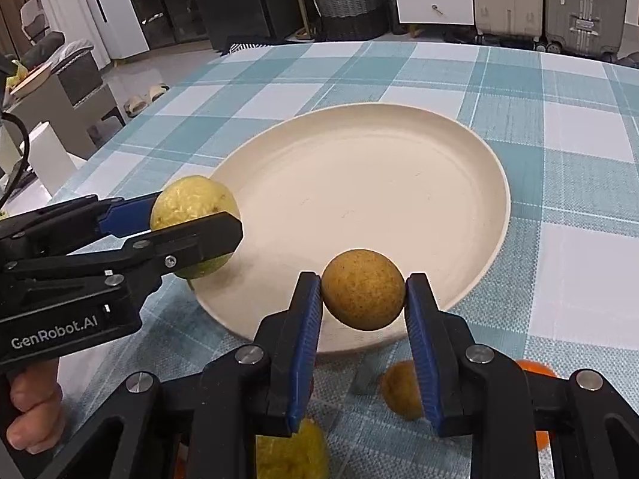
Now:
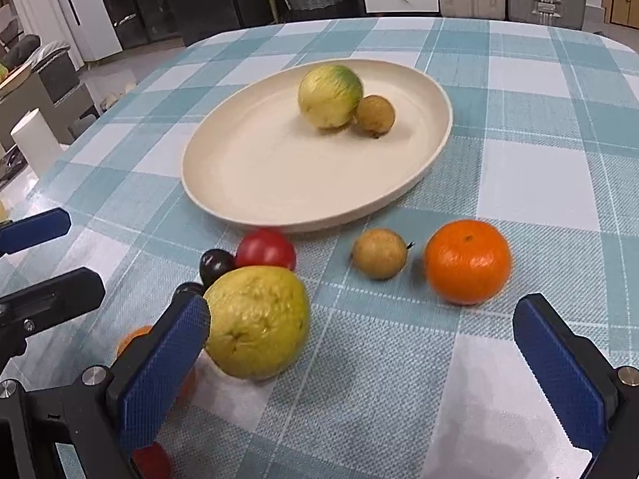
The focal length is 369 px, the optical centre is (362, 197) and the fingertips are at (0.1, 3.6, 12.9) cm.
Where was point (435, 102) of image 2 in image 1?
[488, 172]
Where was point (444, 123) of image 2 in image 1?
[501, 208]
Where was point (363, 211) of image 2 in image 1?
[399, 334]
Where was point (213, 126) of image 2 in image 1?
[230, 173]
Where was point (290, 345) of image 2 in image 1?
out of view
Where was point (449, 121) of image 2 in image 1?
[507, 205]
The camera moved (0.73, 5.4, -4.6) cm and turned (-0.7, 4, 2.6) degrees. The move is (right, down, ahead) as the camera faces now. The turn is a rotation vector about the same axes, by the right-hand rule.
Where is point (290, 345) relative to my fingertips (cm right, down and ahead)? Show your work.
Match in image 1: out of view, so can't triangulate
Estimated depth ~ 14.9 cm
Right of the camera ~ -3.1 cm
Down from the camera ~ 6.4 cm
Offset = (right, down, depth) - fingertips = (-3.1, 6.4, 14.9) - (0.1, 3.6, 12.9) = (-3.2, 2.8, 2.0) cm
Between the fingers? no
